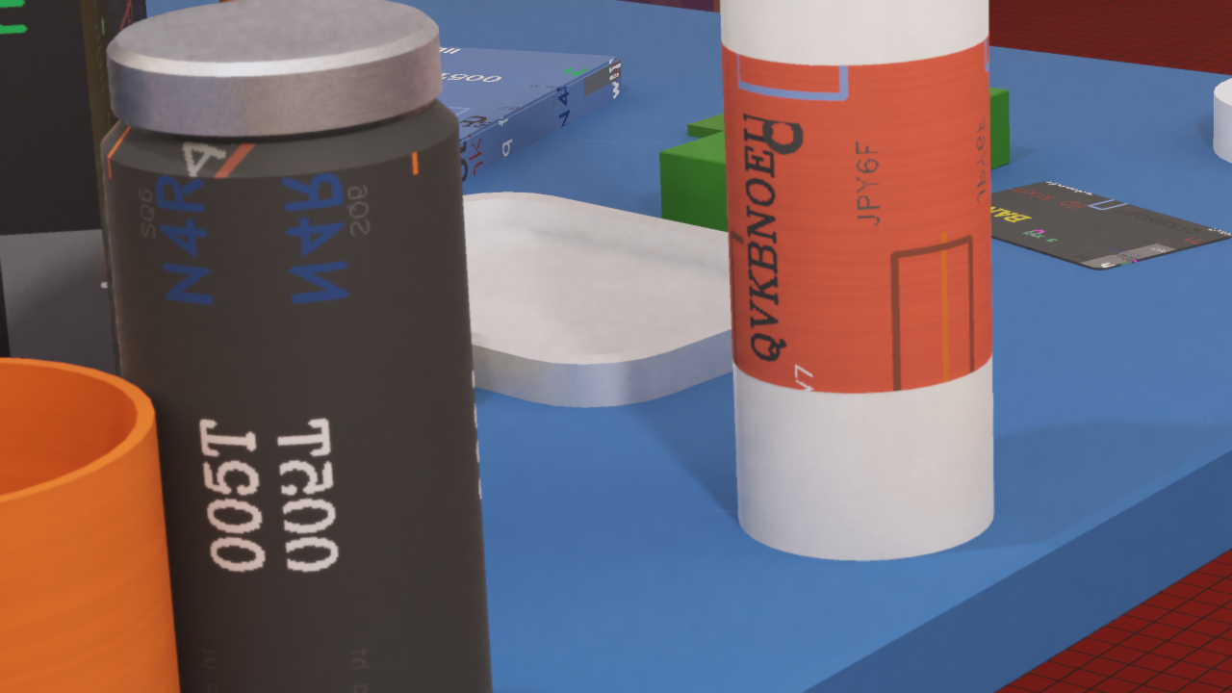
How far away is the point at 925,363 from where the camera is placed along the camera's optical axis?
750 mm

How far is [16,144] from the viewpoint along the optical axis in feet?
2.46

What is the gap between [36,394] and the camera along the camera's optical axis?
0.65m

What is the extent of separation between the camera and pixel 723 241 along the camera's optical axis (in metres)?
0.98

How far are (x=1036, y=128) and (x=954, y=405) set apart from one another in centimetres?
39.5

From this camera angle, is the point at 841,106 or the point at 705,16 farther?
the point at 705,16

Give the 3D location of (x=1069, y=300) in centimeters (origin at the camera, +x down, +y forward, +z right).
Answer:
(-1.3, 94.6, 12.8)

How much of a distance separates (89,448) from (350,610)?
61 mm

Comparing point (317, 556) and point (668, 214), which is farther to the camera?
point (668, 214)

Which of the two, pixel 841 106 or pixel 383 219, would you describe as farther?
pixel 841 106

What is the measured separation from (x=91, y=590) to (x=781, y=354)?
0.21m

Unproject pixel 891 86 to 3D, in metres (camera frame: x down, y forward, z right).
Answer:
(-0.057, 0.729, 0.060)

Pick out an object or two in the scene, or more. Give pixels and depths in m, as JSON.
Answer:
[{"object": "card", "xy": [1090, 226], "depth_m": 1.016}]

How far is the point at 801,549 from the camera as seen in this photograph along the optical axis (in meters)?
0.77

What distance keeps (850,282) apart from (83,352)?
176 mm

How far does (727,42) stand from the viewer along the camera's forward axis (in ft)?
2.46

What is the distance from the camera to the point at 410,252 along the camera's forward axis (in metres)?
0.62

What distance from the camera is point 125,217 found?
619 mm
